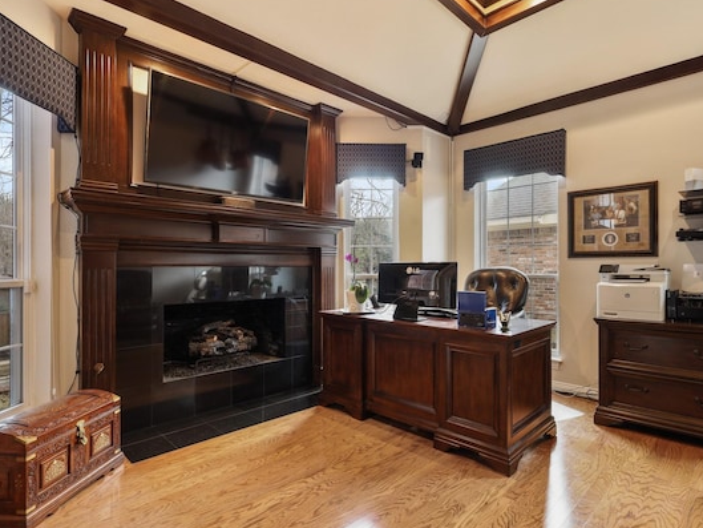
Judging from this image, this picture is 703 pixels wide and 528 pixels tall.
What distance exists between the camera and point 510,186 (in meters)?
4.11

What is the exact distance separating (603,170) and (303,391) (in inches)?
133

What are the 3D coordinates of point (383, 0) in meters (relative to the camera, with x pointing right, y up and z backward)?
(0.24, 1.97, -2.98)

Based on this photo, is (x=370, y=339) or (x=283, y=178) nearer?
(x=370, y=339)

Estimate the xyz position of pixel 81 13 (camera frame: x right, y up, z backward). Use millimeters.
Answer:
(-1691, 1575, -2626)

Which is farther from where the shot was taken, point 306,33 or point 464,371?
point 306,33

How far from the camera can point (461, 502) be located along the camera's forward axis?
199 cm

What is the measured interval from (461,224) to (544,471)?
2.75 m

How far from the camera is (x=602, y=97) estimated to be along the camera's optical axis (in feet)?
11.1

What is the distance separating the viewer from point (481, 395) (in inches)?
93.2

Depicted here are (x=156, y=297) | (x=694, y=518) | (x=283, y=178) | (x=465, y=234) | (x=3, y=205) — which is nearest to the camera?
(x=694, y=518)

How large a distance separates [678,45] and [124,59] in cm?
409

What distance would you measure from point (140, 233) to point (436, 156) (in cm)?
303

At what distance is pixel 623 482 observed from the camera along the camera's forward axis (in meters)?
2.10

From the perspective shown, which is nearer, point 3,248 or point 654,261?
point 3,248

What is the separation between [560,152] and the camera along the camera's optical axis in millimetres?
3613

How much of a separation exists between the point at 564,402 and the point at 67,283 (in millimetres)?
3920

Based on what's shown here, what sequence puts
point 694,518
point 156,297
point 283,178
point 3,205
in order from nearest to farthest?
point 694,518 → point 3,205 → point 156,297 → point 283,178

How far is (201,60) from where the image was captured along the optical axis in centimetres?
320

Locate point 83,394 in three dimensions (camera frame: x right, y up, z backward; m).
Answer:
(-1.57, -0.77, -2.45)

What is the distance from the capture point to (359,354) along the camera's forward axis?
311 centimetres

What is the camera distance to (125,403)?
9.51 feet

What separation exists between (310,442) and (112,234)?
1.91m
